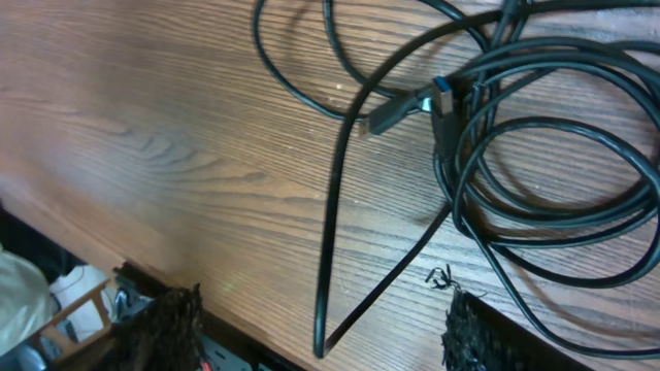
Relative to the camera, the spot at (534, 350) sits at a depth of 6 centimetres.
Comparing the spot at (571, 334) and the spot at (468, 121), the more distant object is the spot at (571, 334).
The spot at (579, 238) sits 17 centimetres from the camera.
